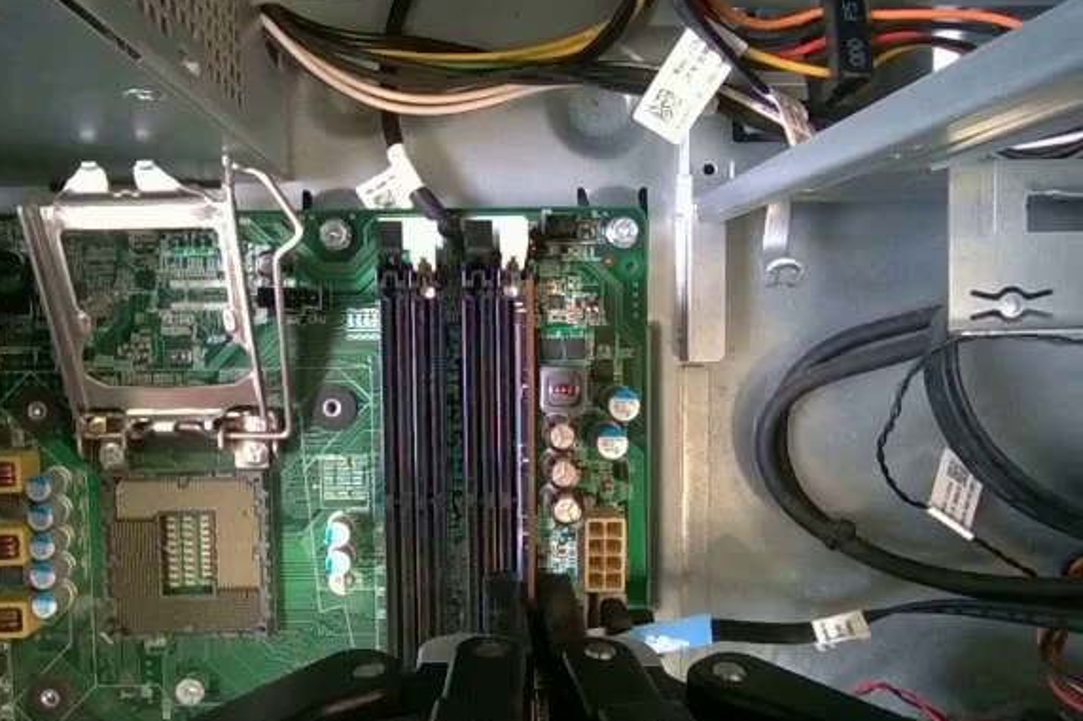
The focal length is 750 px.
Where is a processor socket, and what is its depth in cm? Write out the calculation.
Pixel: (184, 555)
Endpoints: (108, 554), (267, 554)
Size in pixels = 267 - 108 = 159 px
Real size: about 4.0 cm
Distance = focal length * real size / size in pixels = 750 * 4.0 / 159 = 18.9 cm
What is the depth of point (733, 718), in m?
0.099
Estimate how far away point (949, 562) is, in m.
0.207
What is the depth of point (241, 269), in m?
0.166
